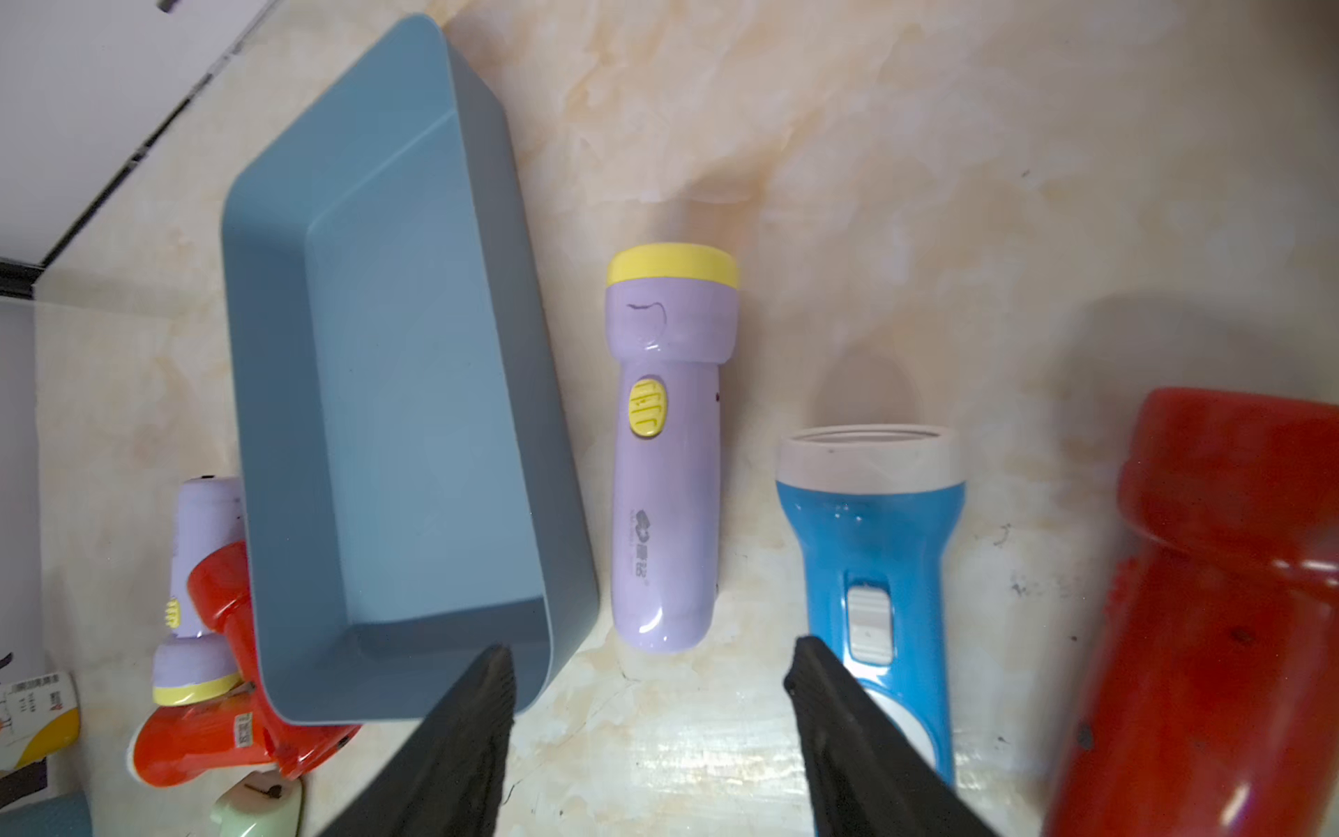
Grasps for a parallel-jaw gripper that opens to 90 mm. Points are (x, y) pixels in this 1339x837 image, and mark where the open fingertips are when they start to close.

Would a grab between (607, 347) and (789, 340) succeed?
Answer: Yes

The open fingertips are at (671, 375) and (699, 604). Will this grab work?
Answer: No

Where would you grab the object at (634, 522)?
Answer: [[594, 441], [799, 455]]

